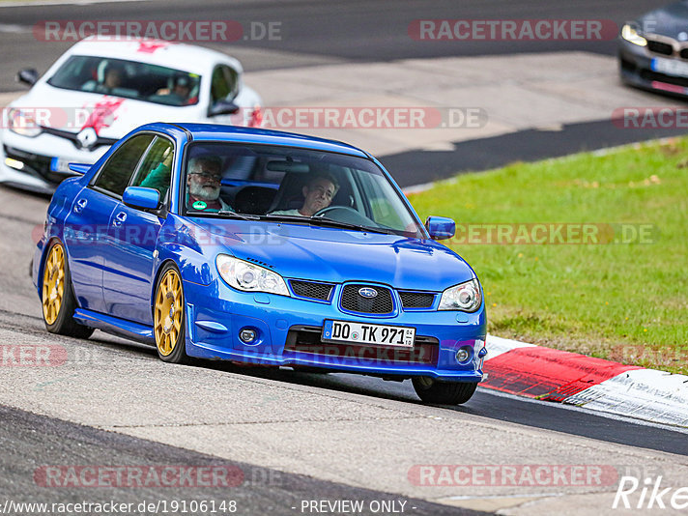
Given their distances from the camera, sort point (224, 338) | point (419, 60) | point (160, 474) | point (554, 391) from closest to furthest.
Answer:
1. point (160, 474)
2. point (224, 338)
3. point (554, 391)
4. point (419, 60)

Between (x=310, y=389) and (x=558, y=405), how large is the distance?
371 centimetres

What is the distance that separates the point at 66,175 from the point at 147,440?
17294 mm

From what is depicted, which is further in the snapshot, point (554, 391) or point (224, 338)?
point (554, 391)

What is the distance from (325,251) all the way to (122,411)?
2870 mm

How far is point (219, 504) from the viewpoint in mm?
11181

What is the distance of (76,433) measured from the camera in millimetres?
12942

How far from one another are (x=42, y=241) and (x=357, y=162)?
2.68 metres

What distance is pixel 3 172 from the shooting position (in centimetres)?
3064

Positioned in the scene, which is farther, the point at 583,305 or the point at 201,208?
the point at 583,305

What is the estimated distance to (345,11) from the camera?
215 ft

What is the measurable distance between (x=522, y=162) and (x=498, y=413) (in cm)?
2094

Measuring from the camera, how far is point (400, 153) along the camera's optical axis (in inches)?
1530

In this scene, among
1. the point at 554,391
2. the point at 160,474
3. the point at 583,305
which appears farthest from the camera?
the point at 583,305

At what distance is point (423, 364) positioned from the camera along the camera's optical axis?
16.3 m

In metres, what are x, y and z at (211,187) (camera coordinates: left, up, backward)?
(0.85, 0.45, -17.89)

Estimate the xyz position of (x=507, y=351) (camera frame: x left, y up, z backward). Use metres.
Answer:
(-1.22, -0.70, -20.98)

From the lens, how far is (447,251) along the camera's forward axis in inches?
699

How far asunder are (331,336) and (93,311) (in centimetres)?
344

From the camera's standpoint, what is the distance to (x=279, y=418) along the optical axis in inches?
544

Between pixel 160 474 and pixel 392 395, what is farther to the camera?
pixel 392 395

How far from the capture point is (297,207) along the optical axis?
18095 mm

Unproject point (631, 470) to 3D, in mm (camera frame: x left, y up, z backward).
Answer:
(-1327, -979, -12980)
